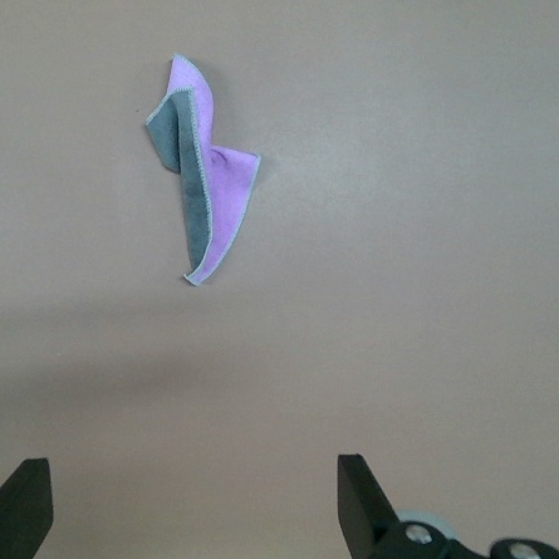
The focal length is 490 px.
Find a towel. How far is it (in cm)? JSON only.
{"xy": [201, 196], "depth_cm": 59.7}
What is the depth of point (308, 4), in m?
0.593
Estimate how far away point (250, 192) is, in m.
0.623
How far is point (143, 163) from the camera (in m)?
0.619
